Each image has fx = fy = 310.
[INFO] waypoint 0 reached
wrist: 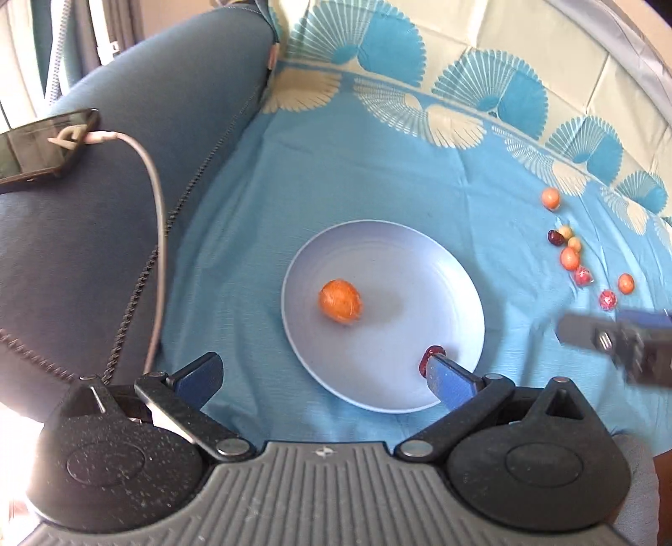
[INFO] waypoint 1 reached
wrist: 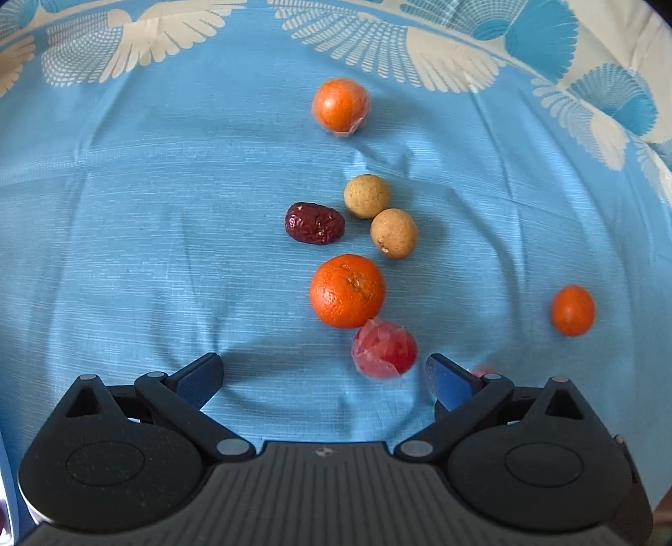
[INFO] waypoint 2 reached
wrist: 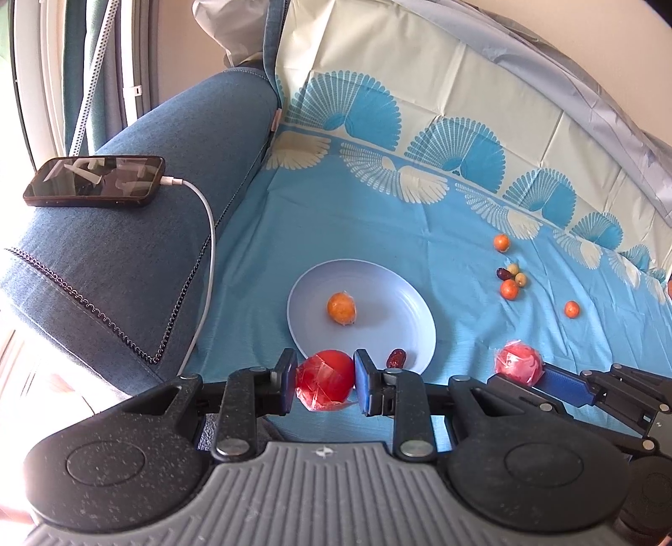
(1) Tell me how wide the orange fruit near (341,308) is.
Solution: 3.5 centimeters
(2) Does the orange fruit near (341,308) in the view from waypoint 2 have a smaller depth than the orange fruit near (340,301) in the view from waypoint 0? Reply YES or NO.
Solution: NO
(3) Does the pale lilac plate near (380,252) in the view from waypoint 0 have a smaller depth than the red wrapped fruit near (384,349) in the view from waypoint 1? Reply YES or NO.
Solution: NO
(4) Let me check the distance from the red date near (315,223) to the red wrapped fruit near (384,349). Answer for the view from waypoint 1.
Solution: 7.3 centimeters
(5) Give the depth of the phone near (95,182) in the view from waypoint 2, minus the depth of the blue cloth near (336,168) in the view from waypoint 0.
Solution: -16.4 centimeters
